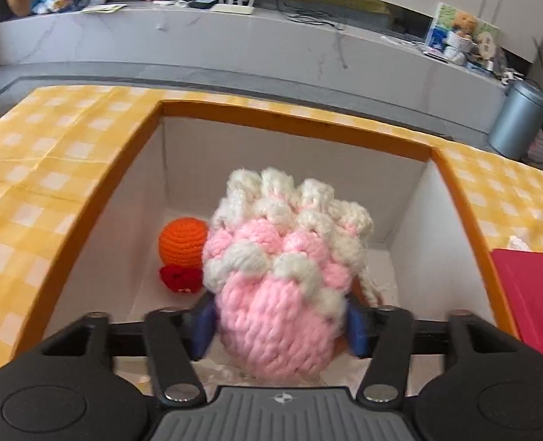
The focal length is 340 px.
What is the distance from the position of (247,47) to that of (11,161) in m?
1.307

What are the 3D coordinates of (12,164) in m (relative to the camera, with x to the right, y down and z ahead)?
(-0.312, -0.065, 0.318)

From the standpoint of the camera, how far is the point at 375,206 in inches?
10.67

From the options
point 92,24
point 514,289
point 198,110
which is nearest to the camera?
point 514,289

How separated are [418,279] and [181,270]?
6.82 inches

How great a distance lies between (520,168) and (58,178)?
706 mm

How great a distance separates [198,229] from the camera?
23.8 centimetres

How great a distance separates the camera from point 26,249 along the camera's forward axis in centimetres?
24.6

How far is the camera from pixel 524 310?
140 mm

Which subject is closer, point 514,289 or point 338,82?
point 514,289

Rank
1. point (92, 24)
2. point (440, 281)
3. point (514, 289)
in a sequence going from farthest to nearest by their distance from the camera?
point (92, 24) → point (440, 281) → point (514, 289)

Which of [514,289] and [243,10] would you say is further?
[243,10]

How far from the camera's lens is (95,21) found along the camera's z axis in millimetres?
1304

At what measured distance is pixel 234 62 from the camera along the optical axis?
1457 millimetres

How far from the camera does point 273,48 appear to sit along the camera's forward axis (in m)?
1.396

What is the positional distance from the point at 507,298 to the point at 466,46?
5.684 ft

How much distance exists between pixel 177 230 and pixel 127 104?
298 millimetres

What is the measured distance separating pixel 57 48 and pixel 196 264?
187.9 cm

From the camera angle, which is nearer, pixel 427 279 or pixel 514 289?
pixel 514 289

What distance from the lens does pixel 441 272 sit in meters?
0.205

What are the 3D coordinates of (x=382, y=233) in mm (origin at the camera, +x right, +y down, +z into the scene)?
(97, 11, 290)

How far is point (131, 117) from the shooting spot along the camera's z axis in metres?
0.410

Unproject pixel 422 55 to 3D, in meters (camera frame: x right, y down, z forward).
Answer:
(0.695, -0.763, 1.333)
